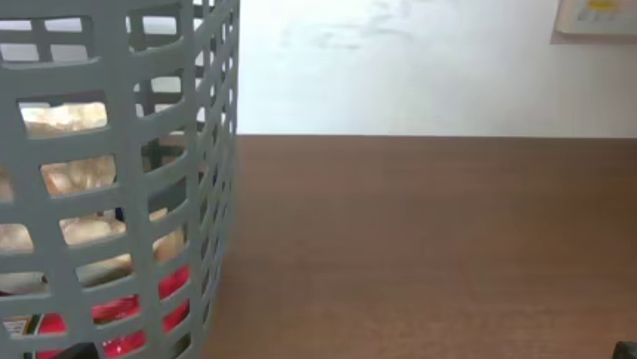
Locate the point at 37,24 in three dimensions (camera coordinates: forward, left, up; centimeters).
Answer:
(37.8, 20.8, 11.5)

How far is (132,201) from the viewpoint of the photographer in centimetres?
18.3

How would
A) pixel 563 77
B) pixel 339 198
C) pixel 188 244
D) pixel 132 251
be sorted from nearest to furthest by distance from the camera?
pixel 132 251 < pixel 188 244 < pixel 339 198 < pixel 563 77

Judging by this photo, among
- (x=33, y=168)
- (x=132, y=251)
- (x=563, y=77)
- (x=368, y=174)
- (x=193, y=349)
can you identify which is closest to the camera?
(x=33, y=168)

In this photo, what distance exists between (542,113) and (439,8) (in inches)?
8.01

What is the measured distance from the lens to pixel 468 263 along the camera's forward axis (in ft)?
1.285

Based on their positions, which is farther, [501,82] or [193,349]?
[501,82]

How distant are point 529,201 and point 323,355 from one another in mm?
295

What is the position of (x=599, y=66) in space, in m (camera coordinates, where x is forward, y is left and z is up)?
(0.579, -0.355, 0.143)

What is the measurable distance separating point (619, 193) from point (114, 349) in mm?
510

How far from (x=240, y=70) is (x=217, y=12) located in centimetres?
35.6

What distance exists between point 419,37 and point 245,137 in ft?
0.801

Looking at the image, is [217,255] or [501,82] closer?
[217,255]

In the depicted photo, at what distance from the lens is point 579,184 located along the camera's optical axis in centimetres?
51.6

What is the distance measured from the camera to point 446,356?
30.4 centimetres

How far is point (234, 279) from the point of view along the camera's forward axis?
37.2 cm

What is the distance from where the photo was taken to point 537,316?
1.099 ft

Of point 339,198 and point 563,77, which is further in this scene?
point 563,77

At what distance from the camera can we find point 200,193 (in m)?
0.223

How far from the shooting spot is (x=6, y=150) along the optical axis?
156 millimetres

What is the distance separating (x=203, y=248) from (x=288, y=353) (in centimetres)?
10.2

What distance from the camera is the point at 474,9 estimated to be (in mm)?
545

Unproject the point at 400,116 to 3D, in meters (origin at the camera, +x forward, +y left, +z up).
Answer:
(0.614, -0.107, 0.081)
